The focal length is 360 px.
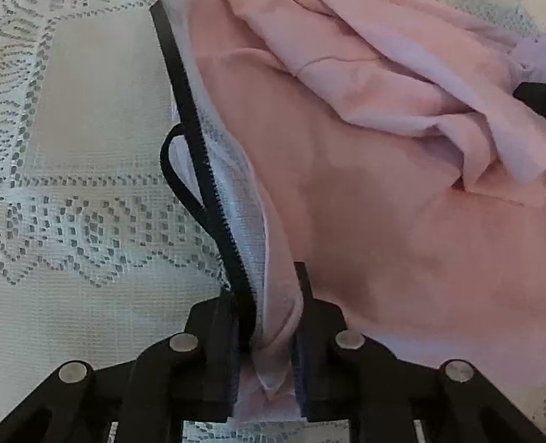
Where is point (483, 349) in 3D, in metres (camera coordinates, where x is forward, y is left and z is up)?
(0.135, -0.093, -0.060)

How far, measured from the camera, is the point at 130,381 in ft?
0.226

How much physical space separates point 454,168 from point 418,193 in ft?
0.077

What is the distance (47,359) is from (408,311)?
0.148 metres

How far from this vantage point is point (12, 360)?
0.116 m

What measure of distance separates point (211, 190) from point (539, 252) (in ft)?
0.541

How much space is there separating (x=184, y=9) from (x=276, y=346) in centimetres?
12.9

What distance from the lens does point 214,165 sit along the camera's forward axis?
0.110m

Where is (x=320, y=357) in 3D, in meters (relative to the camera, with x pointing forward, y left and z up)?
(0.081, -0.011, -0.032)

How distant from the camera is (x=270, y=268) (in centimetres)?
10.3

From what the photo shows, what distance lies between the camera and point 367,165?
0.142 m

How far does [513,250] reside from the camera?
148 millimetres

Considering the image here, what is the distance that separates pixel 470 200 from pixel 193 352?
0.442 ft

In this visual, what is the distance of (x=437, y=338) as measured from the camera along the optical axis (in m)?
0.137

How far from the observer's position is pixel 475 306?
0.456 feet

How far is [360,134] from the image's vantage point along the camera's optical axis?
0.472 ft

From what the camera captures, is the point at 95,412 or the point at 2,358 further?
the point at 2,358

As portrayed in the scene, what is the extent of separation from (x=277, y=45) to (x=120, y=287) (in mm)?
117

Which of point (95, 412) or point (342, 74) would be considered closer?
point (95, 412)

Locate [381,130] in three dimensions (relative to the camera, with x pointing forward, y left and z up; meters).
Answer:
(0.145, -0.046, 0.038)

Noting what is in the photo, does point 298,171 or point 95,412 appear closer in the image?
point 95,412
